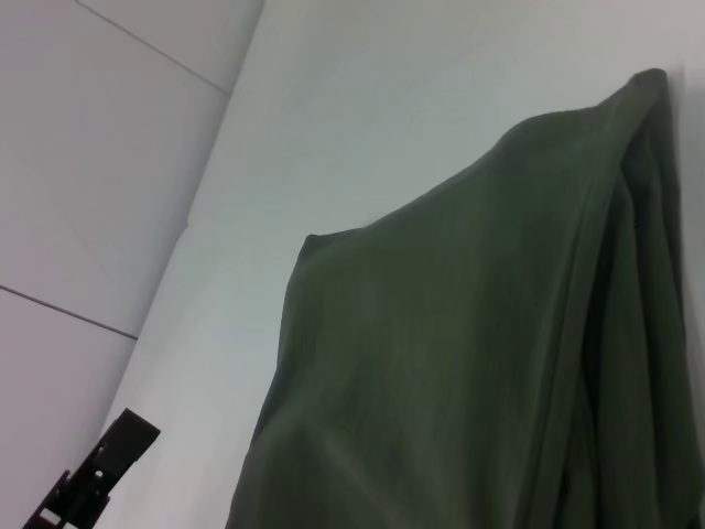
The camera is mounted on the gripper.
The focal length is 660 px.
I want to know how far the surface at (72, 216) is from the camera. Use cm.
Roughly 86.6 cm from the viewpoint.
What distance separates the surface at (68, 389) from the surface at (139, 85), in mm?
Just about 425 mm.
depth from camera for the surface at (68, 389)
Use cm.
The depth is 83.8 cm.
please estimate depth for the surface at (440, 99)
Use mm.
The surface at (440, 99) sits about 470 mm away.
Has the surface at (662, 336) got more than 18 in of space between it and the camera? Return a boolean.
false
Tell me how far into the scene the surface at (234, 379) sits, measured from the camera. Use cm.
About 56.4 cm from the camera.
